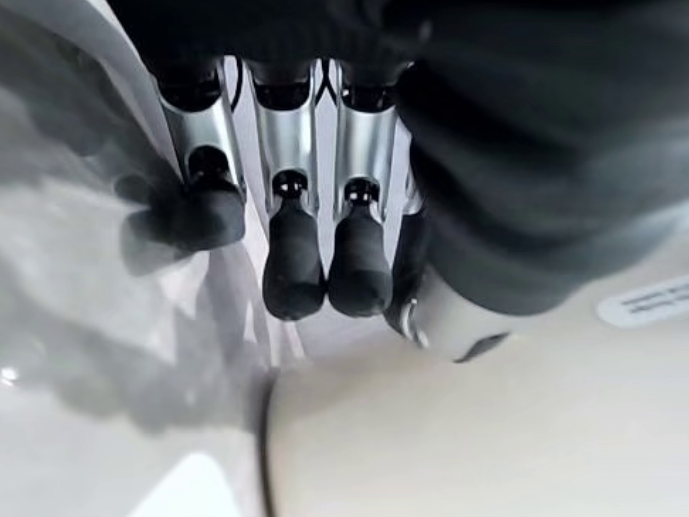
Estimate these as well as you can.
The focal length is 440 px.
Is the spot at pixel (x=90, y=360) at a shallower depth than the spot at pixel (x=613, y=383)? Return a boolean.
True
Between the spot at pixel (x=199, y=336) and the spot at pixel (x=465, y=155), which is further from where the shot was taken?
The spot at pixel (x=199, y=336).
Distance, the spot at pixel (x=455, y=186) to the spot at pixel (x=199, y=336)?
3.2 in.
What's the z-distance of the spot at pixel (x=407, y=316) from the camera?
4.9 in.
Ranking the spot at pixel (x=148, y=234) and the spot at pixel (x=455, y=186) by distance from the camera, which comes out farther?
The spot at pixel (x=148, y=234).
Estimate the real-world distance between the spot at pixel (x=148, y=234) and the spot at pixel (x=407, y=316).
2.8 in.
